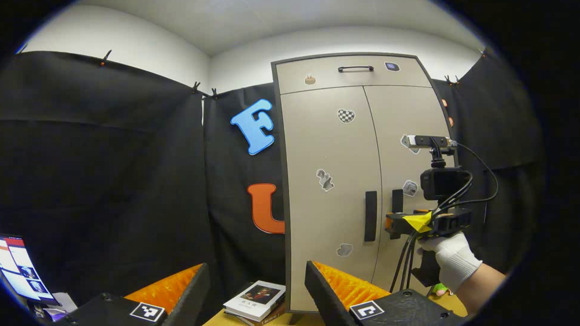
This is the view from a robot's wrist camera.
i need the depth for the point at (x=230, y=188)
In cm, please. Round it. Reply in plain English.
The camera is 104 cm from the point at (x=230, y=188).
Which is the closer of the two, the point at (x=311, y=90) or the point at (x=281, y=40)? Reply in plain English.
I'd say the point at (x=311, y=90).
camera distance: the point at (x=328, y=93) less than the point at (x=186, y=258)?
Yep.
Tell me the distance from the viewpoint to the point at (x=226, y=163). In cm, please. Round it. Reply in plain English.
Estimated at 106 cm.
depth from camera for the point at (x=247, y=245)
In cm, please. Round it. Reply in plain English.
I'd say 99 cm.
